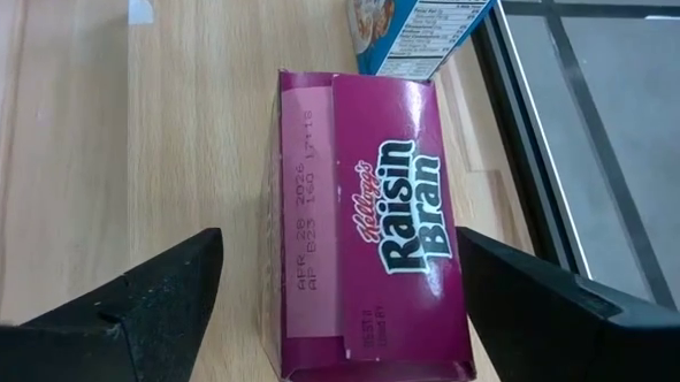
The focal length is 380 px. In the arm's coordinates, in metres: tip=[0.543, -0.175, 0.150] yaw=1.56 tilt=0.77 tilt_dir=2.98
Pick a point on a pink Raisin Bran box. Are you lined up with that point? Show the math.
Pink Raisin Bran box: pixel (364, 322)
Where the gripper would land if lowered vertically: (346, 247)
Offset right in the picture ~ -0.004 m
Offset up in the picture ~ -0.021 m
Picture right, in the arm's axes = (cos(yaw), sin(yaw)) = (cos(1.56), sin(1.56)) = (0.011, 1.000)
Picture up, in the arm's axes = (-sin(yaw), cos(yaw)) = (-1.000, 0.011)
Move = offset right * picture right + offset up * picture up = -0.004 * (0.011, 1.000) + (-0.021) * (-1.000, 0.011) = (0.021, -0.004) m
Target = tip + move = (0.543, -0.175) + (0.021, -0.004) = (0.564, -0.179) m
Length of the move = sqrt(0.021**2 + (-0.004)**2) = 0.021 m
Lined up (within 0.02 m)? 0.021 >= 0.02, so no
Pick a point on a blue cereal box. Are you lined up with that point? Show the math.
Blue cereal box: pixel (412, 15)
Where the gripper would land if lowered vertically: (346, 247)
Offset right in the picture ~ 0.040 m
Offset up in the picture ~ 0.116 m
Picture right, in the arm's axes = (cos(yaw), sin(yaw)) = (cos(1.56), sin(1.56)) = (0.011, 1.000)
Picture up, in the arm's axes = (-sin(yaw), cos(yaw)) = (-1.000, 0.011)
Move = offset right * picture right + offset up * picture up = 0.040 * (0.011, 1.000) + 0.116 * (-1.000, 0.011) = (-0.116, 0.041) m
Target = tip + move = (0.543, -0.175) + (-0.116, 0.041) = (0.427, -0.134) m
Length of the move = sqrt((-0.116)**2 + 0.041**2) = 0.123 m
Lined up (within 0.02 m)? 0.123 >= 0.02, so no
